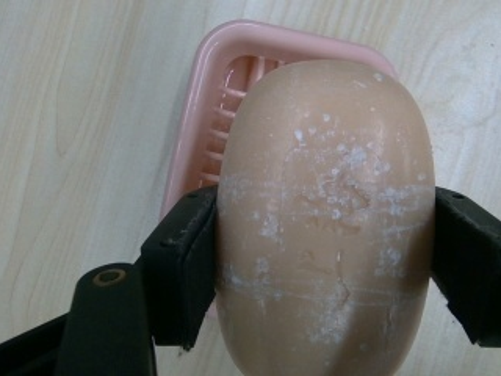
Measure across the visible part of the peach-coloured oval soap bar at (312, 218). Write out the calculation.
Actual span ≈ 5.1 cm
Opposite edges: (219, 217), (432, 220)
Span in the image = √((432 - 219)² + (220 - 217)²) = 213 px
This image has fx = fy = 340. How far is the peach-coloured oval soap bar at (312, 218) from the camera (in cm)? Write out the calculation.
Depth = focal length × actual span / span in the image = 340 × 5.1 / 213 = 8.1 cm
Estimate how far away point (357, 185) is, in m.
0.075
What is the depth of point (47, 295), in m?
0.172
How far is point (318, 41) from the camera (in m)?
0.137
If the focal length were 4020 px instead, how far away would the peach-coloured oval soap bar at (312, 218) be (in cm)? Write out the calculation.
Depth = focal length × actual span / span in the image = 4020 × 5.1 / 213 = 96.3 cm
